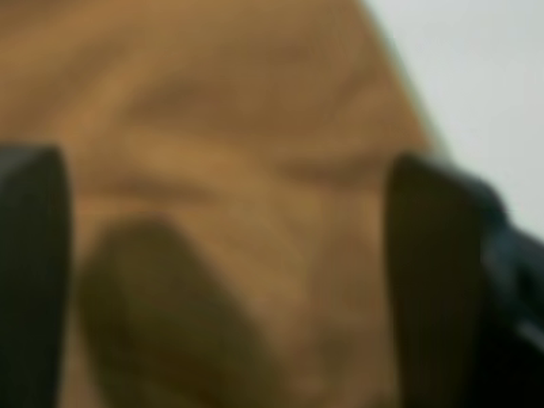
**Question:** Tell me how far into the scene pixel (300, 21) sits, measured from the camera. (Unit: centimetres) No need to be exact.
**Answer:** 13 cm

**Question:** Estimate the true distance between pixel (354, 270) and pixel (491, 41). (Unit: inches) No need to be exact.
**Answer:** 2 in

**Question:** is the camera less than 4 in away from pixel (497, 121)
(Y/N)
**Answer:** N

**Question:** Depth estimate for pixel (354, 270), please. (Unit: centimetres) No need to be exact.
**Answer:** 14 cm

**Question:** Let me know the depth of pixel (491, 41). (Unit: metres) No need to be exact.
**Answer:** 0.13 m

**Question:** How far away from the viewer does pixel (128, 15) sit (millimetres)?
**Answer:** 138 mm

